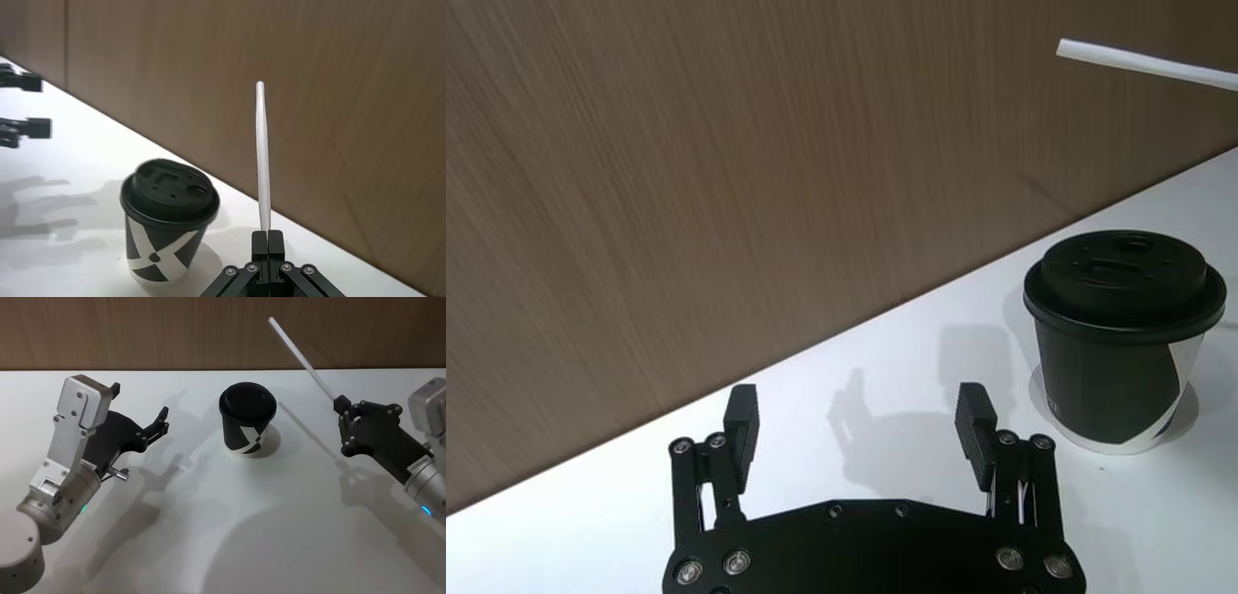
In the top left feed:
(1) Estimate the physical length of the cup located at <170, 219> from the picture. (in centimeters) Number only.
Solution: 11.2
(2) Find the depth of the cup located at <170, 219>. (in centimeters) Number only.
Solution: 24.4
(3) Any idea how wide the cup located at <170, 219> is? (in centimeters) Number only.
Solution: 7.9
